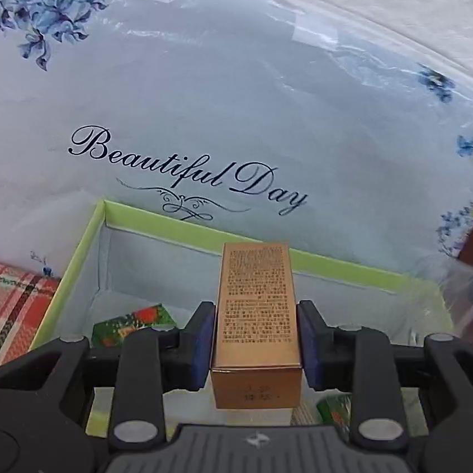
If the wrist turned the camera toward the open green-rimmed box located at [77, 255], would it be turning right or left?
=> left
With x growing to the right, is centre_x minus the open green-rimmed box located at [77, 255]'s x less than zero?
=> no
